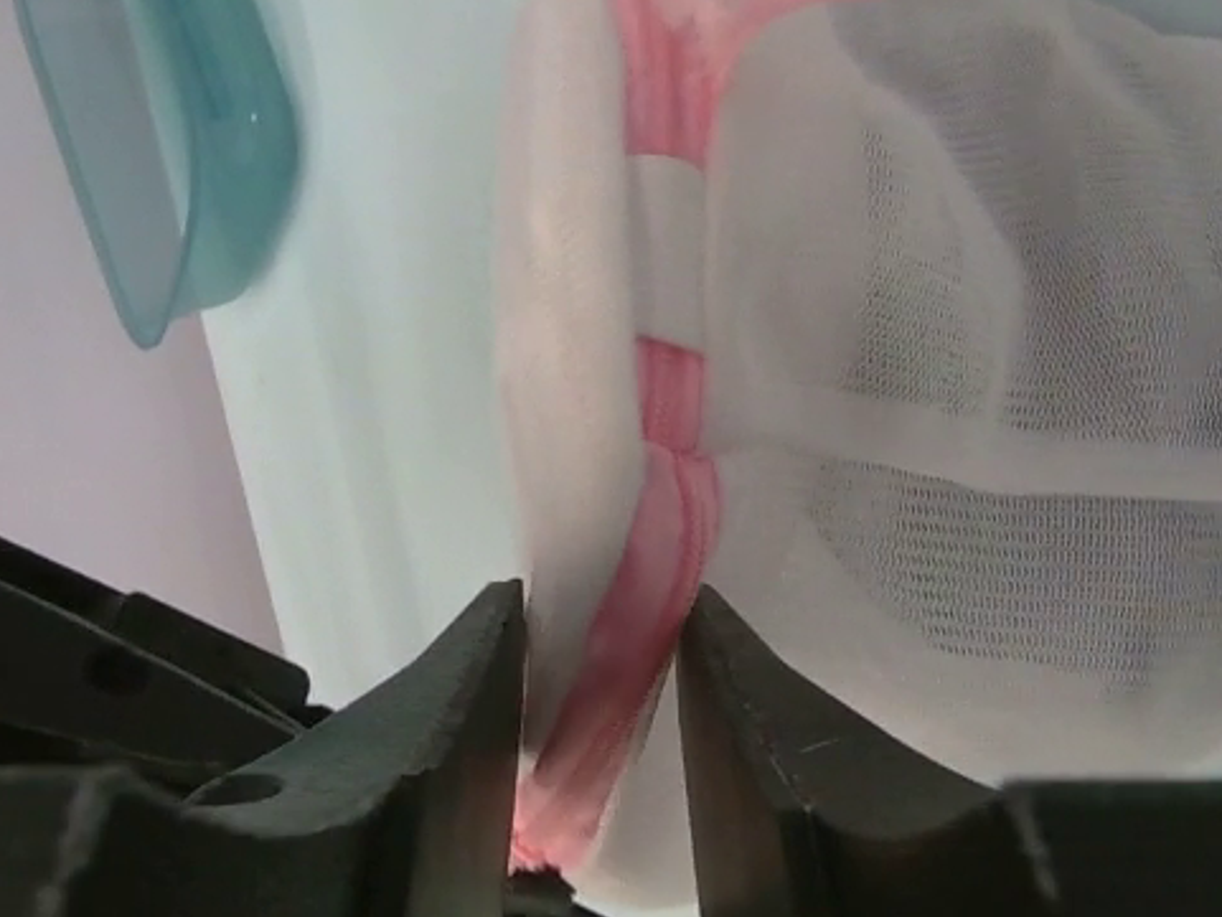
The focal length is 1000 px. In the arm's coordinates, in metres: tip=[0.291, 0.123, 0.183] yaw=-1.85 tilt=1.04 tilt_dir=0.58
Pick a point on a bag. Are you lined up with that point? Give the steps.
Bag: at (1073, 270)
Where the gripper would land if it went straight down: (1129, 437)
Gap right in the picture ≈ 0.015 m, ignoring height (the point only appears left of the landing spot because of the viewpoint)
Gap up in the picture ≈ 0.044 m
Picture right, in the arm's axes = (cos(yaw), sin(yaw)) = (cos(-1.85), sin(-1.85)) = (-0.276, -0.961)
Picture up, in the arm's axes = (-sin(yaw), cos(yaw)) = (0.961, -0.276)
Move = gap right × picture right + gap up × picture up = 0.015 × (-0.276, -0.961) + 0.044 × (0.961, -0.276) = (0.038, -0.027) m
Target = tip + move = (0.291, 0.123) + (0.038, -0.027) = (0.329, 0.096) m
Distance to move = √(0.038² + (-0.027)²) = 0.047 m
Lined up (within 0.02 m)? 0.047 ≥ 0.02, so no
